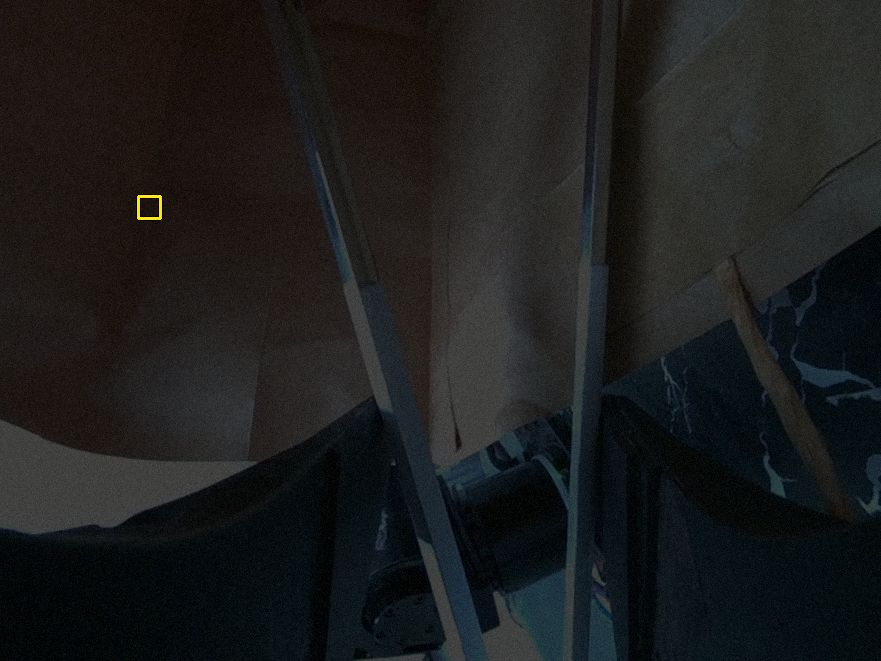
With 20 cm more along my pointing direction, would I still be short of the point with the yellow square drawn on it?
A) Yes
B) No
B
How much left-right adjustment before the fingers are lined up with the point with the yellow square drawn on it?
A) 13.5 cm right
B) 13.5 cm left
B
